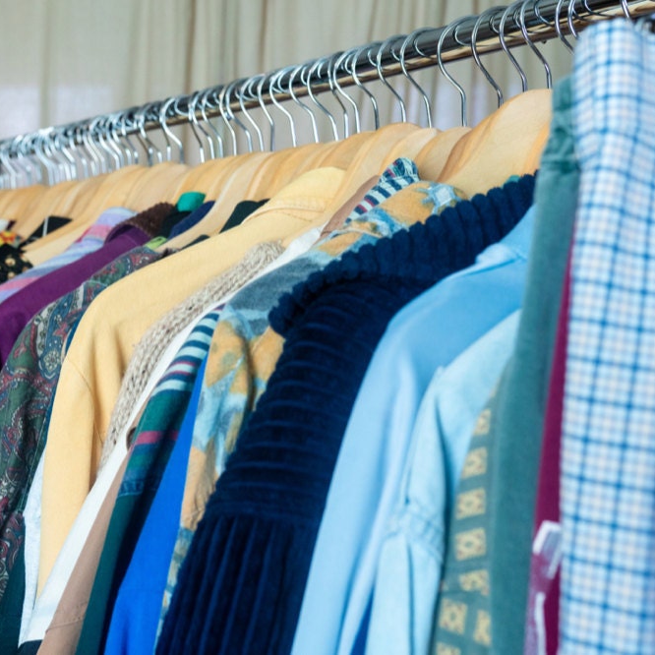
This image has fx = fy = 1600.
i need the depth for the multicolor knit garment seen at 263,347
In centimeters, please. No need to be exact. ~143 centimetres
